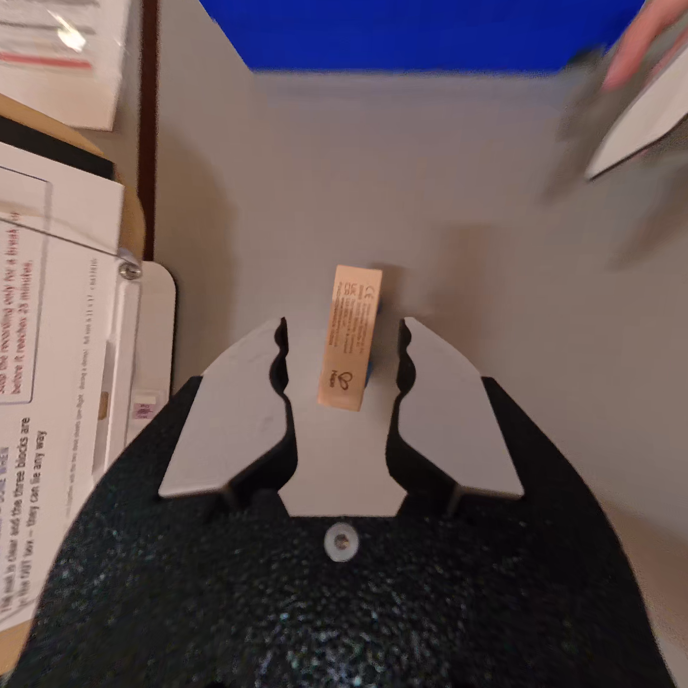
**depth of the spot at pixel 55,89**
11.7 inches.

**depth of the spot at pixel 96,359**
7.3 inches.

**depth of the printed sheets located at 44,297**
6.5 inches.

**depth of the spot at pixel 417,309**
10.4 inches.

